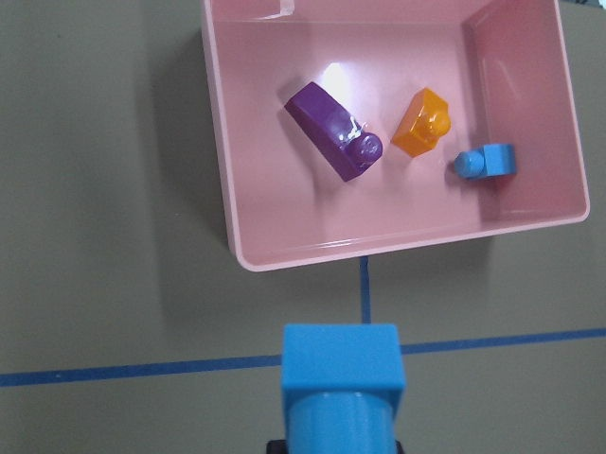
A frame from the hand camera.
* **point [44, 172] z distance from camera:** 36 cm
* **point [58, 176]-point [547, 315] closer to camera:** Point [58, 176]
* **point [182, 282] z-depth:** 39 cm
* **farther from viewpoint point [332, 289] vs point [382, 413]:** Point [332, 289]
* **point [368, 152] distance to camera:** 38 cm
